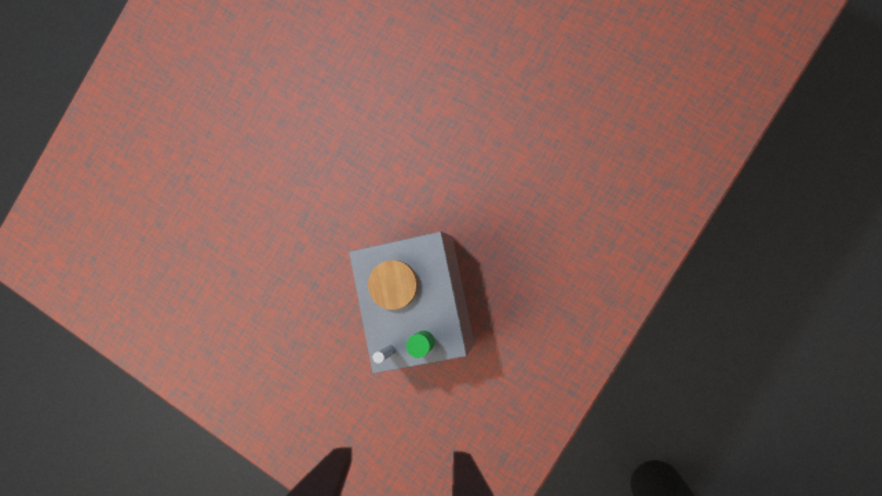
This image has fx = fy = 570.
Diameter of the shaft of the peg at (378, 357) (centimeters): 0.7
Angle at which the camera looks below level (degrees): 81
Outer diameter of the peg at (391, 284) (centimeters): 3.3
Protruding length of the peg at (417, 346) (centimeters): 2.2
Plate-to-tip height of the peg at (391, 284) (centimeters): 0.8
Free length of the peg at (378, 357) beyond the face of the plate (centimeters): 3.2
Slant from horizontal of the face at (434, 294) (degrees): 0
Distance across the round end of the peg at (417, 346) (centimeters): 1.5
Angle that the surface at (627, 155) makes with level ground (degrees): 0
